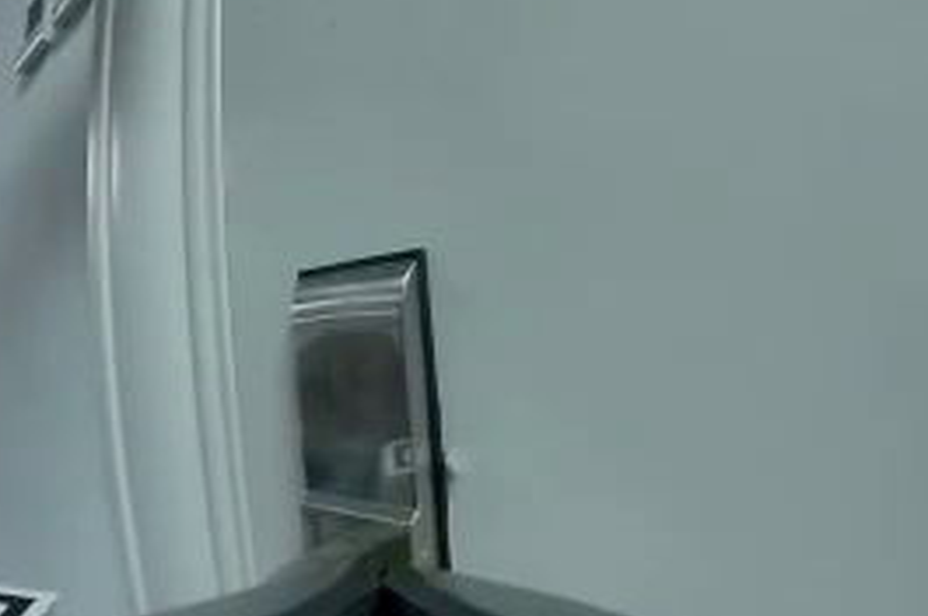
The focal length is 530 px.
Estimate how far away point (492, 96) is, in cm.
18.8
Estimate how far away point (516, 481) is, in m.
0.187
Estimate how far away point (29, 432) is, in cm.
51.0
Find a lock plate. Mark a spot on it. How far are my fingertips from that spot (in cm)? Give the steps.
Where the fingertips would meet: pixel (360, 567), depth ~ 10.7 cm
Lock plate: pixel (369, 400), depth ~ 21.4 cm
Forward = object depth - fingertip depth = 21.4 - 10.7 = 10.7 cm
Right of the fingertips ~ -0.3 cm
Down from the fingertips ~ -1.9 cm
Distance = sqrt(forward**2 + right**2 + down**2) = sqrt(10.7**2 + (-0.3)**2 + (-1.9)**2) = 10.9 cm
